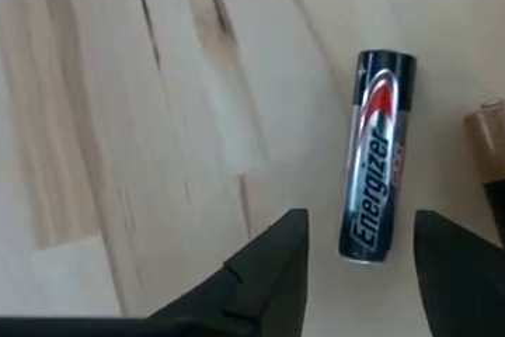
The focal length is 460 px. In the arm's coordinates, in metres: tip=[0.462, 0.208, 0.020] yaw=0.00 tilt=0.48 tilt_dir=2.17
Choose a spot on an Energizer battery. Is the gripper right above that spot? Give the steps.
Energizer battery: pixel (375, 157)
Going straight down, the gripper lands at: (361, 227)
Gap right in the picture ~ 0.004 m
Gap up in the picture ~ 0.016 m
Picture right, in the arm's axes = (cos(yaw), sin(yaw)) = (cos(0.00), sin(0.00)) = (1.000, 0.000)
Picture up, in the arm's axes = (-sin(yaw), cos(yaw)) = (0.000, 1.000)
Move = gap right * picture right + gap up * picture up = 0.004 * (1.000, 0.000) + 0.016 * (0.000, 1.000) = (0.004, 0.016) m
Target = tip + move = (0.462, 0.208) + (0.004, 0.016) = (0.466, 0.224) m
Length of the move = sqrt(0.004**2 + 0.016**2) = 0.016 m
Lined up (within 0.02 m)? 0.016 < 0.02, so yes
